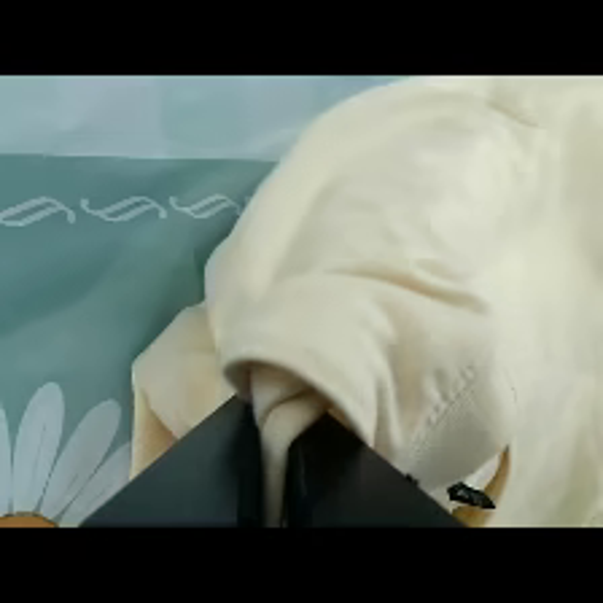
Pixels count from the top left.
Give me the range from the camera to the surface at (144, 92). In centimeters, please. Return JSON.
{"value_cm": 24.3}
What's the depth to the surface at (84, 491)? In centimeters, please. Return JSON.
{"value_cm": 22.0}
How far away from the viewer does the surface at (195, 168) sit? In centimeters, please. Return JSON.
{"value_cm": 25.5}
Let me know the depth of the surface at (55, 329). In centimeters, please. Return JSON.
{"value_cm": 21.8}
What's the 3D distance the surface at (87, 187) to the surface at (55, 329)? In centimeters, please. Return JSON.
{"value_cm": 5.2}
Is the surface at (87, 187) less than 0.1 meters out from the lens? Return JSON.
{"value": false}
